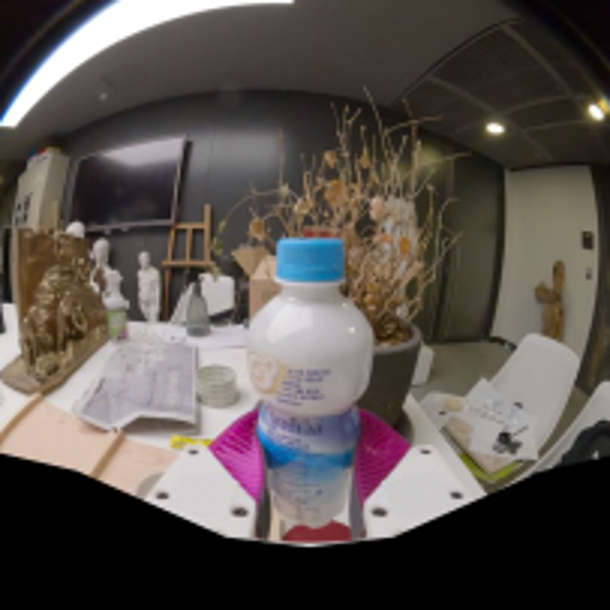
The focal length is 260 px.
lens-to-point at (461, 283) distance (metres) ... 2.99
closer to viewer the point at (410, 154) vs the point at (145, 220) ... point at (145, 220)
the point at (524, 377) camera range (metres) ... 0.81
